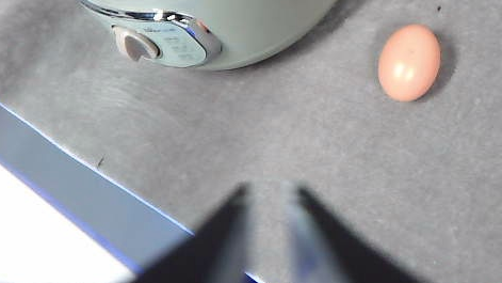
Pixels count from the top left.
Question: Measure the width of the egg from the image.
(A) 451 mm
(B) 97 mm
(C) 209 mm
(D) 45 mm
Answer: D

